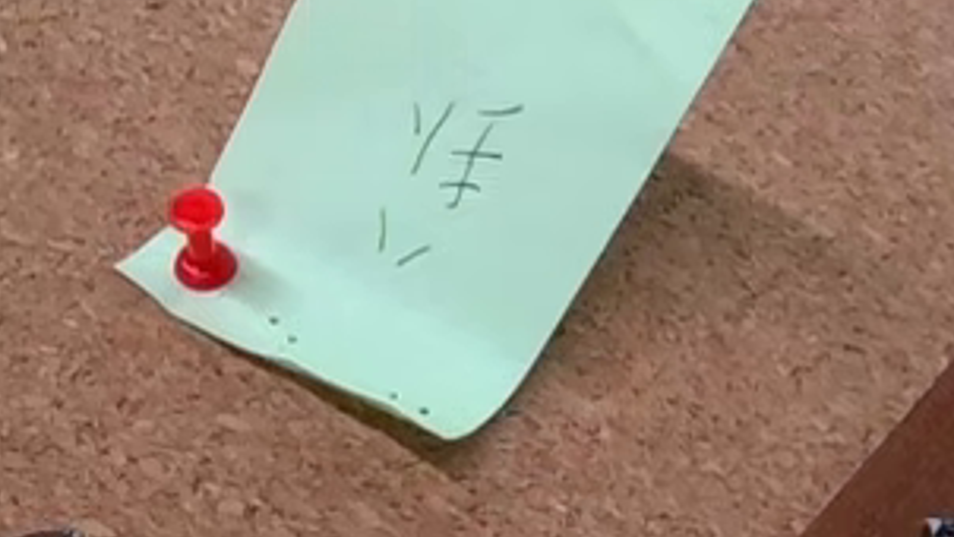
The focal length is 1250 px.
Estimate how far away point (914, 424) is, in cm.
15.4
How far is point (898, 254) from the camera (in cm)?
17.2
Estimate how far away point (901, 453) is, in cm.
15.2
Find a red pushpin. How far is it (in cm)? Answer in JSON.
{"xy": [203, 263], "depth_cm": 15.7}
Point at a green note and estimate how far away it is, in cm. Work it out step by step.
Position in the image: (519, 4)
Edges: (288, 16), (619, 213)
Size in pixels = √((619 − 288)² + (213 − 16)²) = 385 px
True size ≈ 4.9 cm
Depth = focal length × true size / size in pixels = 1250 × 4.9 / 385 = 15.9 cm
